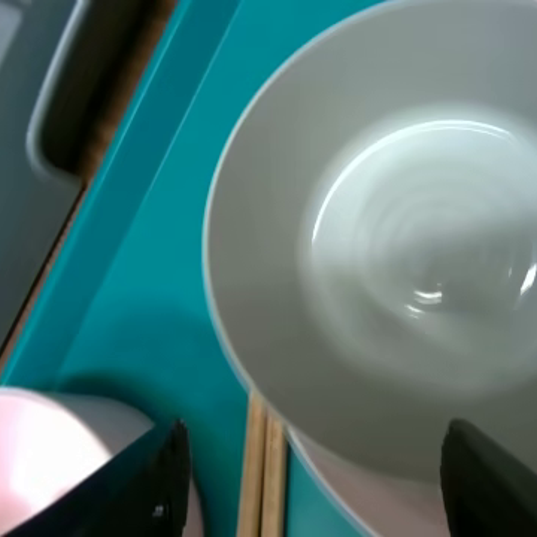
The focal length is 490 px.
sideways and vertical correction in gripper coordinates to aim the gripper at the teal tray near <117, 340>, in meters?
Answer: 0.084 m left, 0.042 m down
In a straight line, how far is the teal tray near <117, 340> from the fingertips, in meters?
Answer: approx 0.137 m
